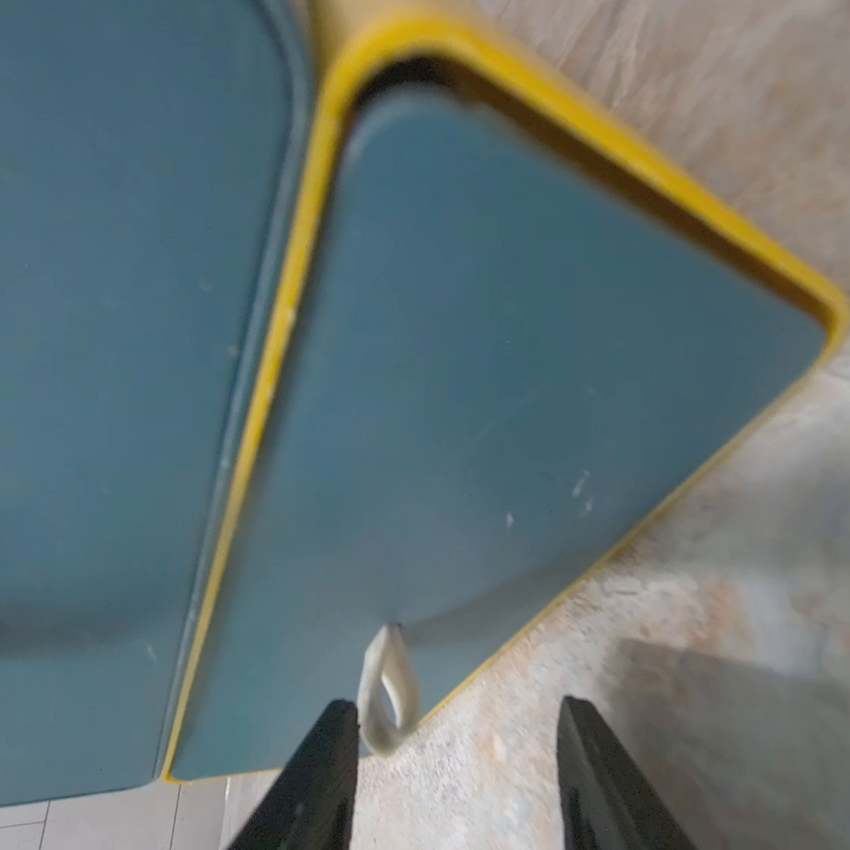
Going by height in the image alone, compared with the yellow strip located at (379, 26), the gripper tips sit lower.
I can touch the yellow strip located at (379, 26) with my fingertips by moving 0.3 in to the left, 3.8 in up and 0.6 in back.
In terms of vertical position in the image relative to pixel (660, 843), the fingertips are further up.
